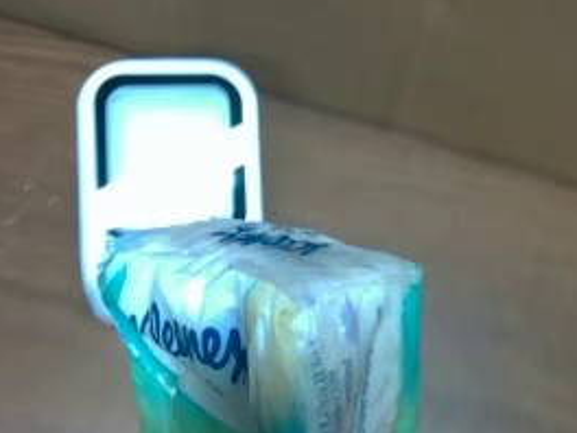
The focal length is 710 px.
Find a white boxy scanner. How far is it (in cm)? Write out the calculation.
Position in the image: (171, 145)
Edge pixels: (76, 193), (262, 184)
Apparent span = √((262 − 76)² + (193 − 184)²) = 186 px
True span ≈ 8.9 cm
Distance from the camera = focal length × true span / apparent span = 710 × 8.9 / 186 = 34.0 cm
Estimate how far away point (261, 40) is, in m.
0.417
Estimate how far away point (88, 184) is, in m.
0.342
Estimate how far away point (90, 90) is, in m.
0.345
